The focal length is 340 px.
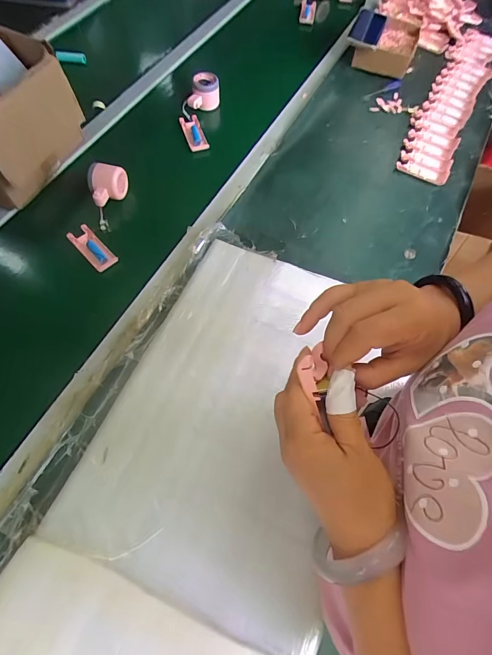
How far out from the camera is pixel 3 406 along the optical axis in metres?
0.991

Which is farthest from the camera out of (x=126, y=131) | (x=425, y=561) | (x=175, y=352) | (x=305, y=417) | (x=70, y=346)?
(x=70, y=346)

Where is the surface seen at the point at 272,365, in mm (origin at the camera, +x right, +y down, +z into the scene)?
(40, 58, 521)

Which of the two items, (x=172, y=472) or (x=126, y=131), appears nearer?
(x=172, y=472)

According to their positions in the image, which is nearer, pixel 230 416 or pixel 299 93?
pixel 230 416

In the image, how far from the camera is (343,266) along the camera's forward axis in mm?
612

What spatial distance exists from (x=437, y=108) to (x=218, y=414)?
2.880ft

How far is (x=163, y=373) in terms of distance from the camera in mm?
487

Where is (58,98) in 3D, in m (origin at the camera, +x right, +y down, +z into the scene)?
(-0.351, -0.428, 0.630)

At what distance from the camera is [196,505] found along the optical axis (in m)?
0.443

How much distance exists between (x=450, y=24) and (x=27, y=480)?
4.800ft

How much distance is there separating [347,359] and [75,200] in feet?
2.146

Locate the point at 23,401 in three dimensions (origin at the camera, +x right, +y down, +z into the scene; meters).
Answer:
(-0.673, 0.224, 1.017)

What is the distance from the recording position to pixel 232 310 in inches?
21.60

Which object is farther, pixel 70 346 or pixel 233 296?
pixel 70 346

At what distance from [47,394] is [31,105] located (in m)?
0.785

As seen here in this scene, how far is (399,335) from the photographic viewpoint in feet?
0.740

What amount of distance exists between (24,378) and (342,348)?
1.074 metres

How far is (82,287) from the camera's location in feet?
3.260

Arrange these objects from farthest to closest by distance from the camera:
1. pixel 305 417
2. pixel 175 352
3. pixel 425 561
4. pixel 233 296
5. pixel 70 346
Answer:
pixel 70 346 → pixel 233 296 → pixel 175 352 → pixel 305 417 → pixel 425 561

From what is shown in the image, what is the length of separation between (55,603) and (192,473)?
0.650ft

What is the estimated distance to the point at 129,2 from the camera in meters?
1.059

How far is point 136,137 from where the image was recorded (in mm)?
746
